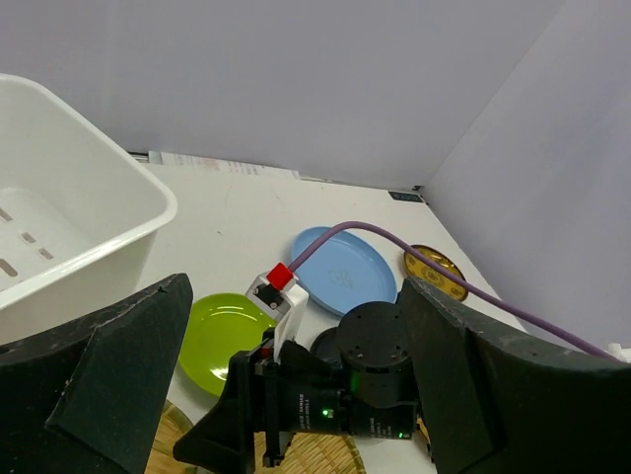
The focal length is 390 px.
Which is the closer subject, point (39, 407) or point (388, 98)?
point (39, 407)

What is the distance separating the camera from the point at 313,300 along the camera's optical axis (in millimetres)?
613

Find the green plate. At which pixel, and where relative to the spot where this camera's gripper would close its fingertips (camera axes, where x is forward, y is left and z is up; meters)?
[221, 331], offset (0.351, 0.107, -0.100)

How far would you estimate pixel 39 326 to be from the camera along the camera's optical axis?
331 mm

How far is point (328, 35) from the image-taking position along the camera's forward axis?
2.223 ft

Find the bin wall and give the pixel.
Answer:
(79, 227)

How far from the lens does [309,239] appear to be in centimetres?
70.3

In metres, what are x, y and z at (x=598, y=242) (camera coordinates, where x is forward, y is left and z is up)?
(0.733, -0.557, -0.003)

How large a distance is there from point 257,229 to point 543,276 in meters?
0.611

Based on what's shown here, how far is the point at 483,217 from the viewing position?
3.076 ft

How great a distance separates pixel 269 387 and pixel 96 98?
56.6 cm

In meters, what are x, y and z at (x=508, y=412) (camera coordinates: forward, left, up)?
(0.069, -0.036, -0.031)

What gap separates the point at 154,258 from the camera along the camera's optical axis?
546mm

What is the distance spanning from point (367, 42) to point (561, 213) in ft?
1.713

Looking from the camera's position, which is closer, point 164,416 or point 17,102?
point 164,416

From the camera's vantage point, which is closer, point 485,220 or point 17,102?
point 17,102

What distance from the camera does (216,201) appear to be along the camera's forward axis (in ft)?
2.250

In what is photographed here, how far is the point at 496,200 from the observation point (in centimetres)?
91.2

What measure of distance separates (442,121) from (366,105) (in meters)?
0.230
